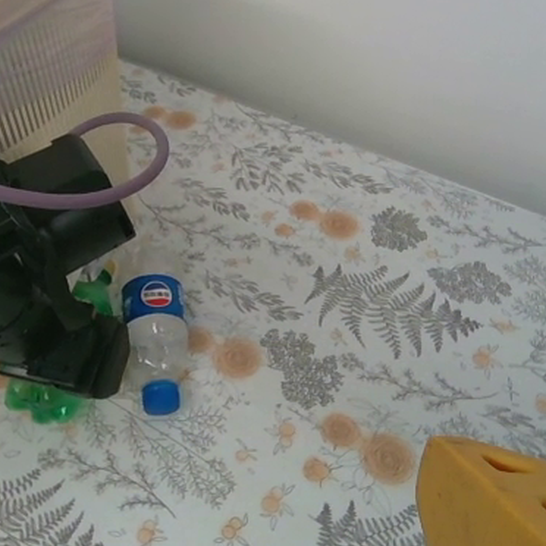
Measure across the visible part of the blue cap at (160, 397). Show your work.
True span ≈ 2.9 cm
Edges: (143, 397), (179, 397)
Span in the image = 179 - 143 = 36 px
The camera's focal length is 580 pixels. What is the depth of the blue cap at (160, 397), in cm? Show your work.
Distance from the camera = focal length * true span / span in the image = 580 * 2.9 / 36 = 46.7 cm
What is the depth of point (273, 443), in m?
0.461
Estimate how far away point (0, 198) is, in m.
0.278
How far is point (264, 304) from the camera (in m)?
0.552
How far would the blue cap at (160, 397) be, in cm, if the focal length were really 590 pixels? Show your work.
Distance from the camera = focal length * true span / span in the image = 590 * 2.9 / 36 = 47.5 cm
